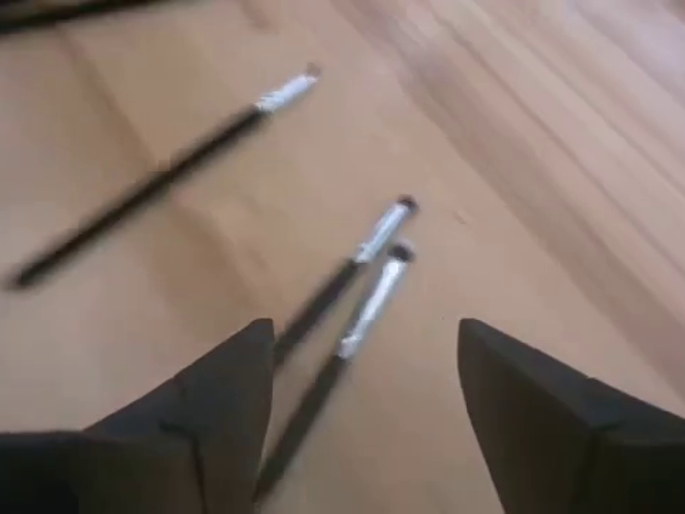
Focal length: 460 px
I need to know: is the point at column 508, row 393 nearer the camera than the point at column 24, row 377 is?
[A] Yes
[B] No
A
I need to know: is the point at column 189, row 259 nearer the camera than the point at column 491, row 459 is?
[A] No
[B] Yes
A
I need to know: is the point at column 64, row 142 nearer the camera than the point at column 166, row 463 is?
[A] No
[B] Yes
A
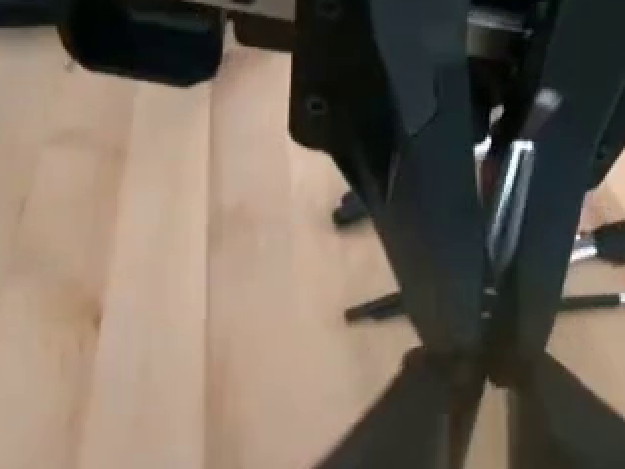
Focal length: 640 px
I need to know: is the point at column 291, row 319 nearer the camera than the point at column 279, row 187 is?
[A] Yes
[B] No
A
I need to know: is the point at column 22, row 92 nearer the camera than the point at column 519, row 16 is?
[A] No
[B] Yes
A
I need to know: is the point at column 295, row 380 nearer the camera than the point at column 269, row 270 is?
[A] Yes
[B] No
A
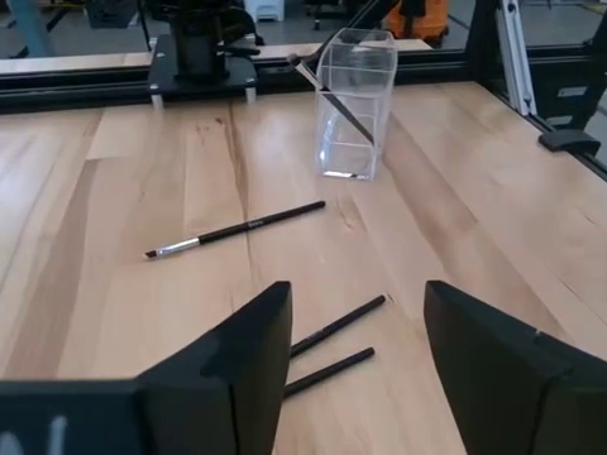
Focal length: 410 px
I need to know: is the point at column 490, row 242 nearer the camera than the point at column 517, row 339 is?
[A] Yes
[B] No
B
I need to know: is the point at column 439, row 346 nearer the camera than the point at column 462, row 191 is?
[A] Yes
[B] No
A
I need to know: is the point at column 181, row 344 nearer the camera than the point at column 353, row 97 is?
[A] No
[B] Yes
B
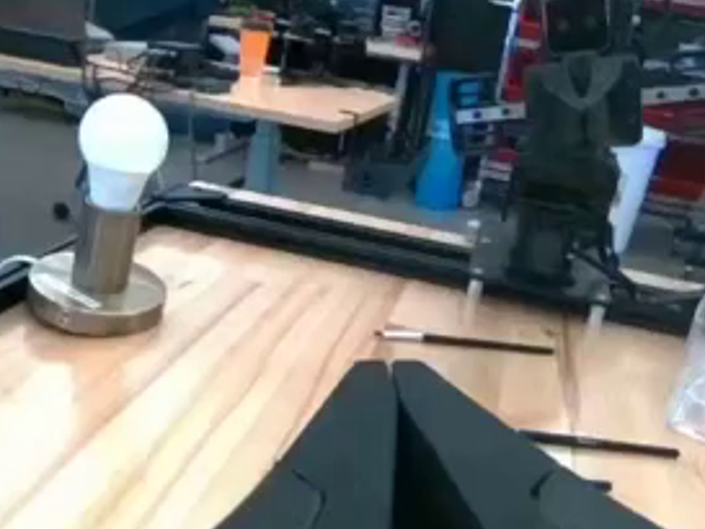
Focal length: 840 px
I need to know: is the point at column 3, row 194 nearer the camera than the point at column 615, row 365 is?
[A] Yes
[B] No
B
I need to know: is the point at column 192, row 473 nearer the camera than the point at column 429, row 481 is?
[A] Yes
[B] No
B
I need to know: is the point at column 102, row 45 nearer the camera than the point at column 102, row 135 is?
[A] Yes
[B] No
B
